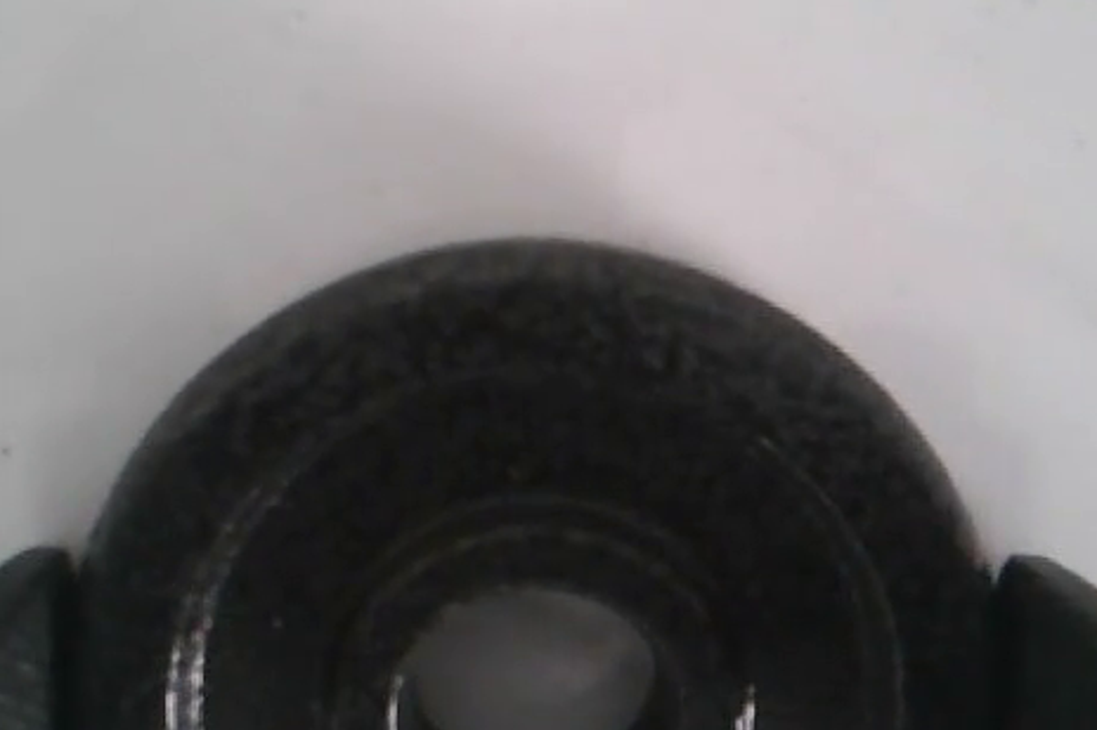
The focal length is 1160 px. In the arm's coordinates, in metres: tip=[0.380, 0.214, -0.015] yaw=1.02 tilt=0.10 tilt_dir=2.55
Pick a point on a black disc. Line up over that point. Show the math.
Black disc: pixel (601, 424)
Going straight down, the gripper lands at: (542, 636)
Gap right in the image: about 0.004 m
Gap up in the image: about 0.030 m
Image right, in the arm's axes = (cos(yaw), sin(yaw)) = (cos(1.02), sin(1.02)) = (0.523, 0.852)
Image up, in the arm's axes = (-sin(yaw), cos(yaw)) = (-0.852, 0.523)
Move = gap right * image right + gap up * image up = 0.004 * (0.523, 0.852) + 0.030 * (-0.852, 0.523) = (-0.023, 0.019) m
Target = tip + move = (0.380, 0.214) + (-0.023, 0.019) = (0.357, 0.233) m
Distance to move = sqrt((-0.023)^2 + 0.019^2) = 0.030 m
Lined up to begin with (within 0.02 m)? 0.030 >= 0.02, so no
